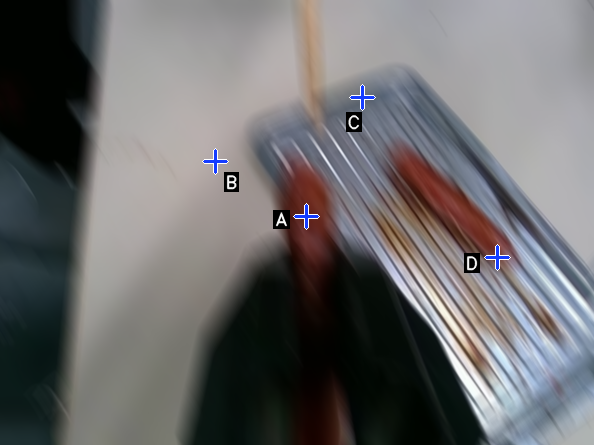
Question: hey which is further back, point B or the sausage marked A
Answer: Farther: point B

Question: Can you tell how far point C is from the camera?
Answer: About 10.0 inches from the camera.

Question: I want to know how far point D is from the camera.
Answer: 8.3 inches.

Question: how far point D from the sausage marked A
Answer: I get 6.7 inches.

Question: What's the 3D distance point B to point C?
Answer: Around 4.3 inches, point to point.

